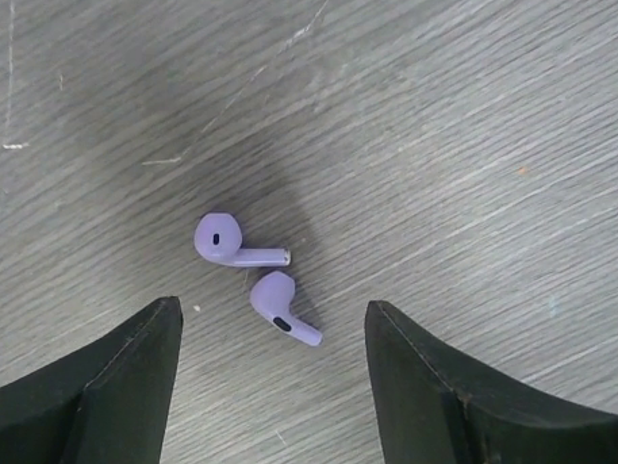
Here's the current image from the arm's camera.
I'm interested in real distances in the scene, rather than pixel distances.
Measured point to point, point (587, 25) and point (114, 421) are 0.179 m apart.
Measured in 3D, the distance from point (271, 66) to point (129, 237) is 0.074 m.
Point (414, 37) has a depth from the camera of 0.171 m.
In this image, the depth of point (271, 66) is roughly 0.169 m.
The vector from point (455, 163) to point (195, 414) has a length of 0.132 m.
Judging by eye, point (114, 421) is 0.091 m from the camera.
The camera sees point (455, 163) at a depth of 0.183 m.
